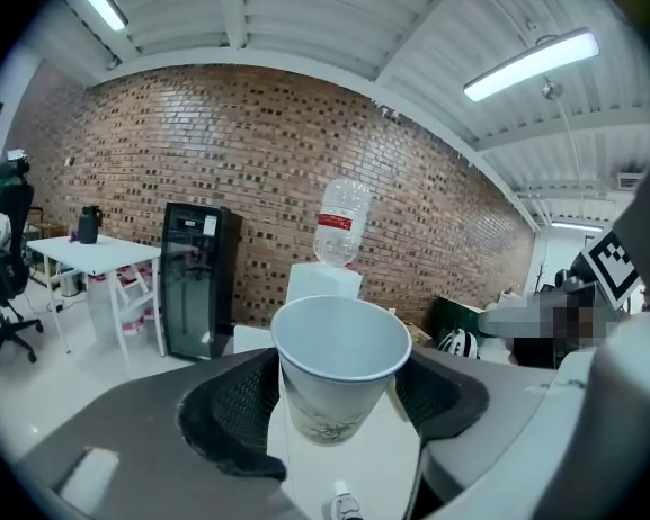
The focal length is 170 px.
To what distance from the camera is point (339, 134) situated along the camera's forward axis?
4.034ft

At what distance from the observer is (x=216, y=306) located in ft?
2.95

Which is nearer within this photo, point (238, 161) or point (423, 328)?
point (238, 161)

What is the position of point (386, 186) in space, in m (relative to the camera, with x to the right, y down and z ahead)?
(0.554, -0.665, 1.401)

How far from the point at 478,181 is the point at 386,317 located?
9.068 feet

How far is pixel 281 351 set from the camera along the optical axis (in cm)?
6.6

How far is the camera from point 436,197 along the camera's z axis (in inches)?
60.72

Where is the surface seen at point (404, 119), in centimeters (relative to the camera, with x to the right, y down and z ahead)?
(79.4, -141.3, 131.6)

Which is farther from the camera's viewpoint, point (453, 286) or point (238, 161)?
point (453, 286)

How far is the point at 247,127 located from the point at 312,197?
782 millimetres

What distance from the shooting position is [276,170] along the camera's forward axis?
1.19 meters

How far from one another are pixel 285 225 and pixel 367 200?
70.6cm

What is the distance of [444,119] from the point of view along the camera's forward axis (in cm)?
143.6

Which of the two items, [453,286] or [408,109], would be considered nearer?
[408,109]

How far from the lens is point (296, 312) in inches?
3.79

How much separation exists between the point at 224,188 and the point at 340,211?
38.11 inches

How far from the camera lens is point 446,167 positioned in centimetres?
151.1

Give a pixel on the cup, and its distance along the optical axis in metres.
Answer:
(339, 367), 0.100 metres
